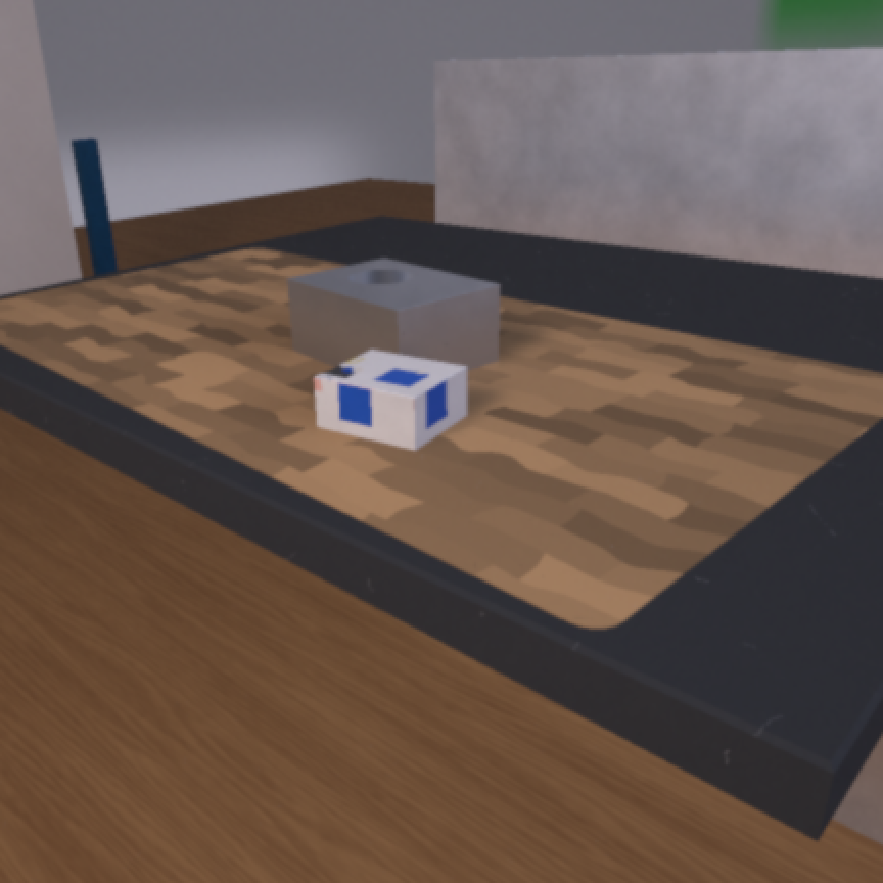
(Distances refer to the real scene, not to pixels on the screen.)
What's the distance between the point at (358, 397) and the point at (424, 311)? 8.7 cm
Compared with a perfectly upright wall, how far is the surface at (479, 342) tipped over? 0 deg
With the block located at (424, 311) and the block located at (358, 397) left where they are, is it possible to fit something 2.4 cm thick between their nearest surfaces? no
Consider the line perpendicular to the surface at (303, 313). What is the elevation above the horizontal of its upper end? 0 deg
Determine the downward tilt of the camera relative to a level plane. 24 deg
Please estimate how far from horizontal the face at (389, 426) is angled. 90 deg
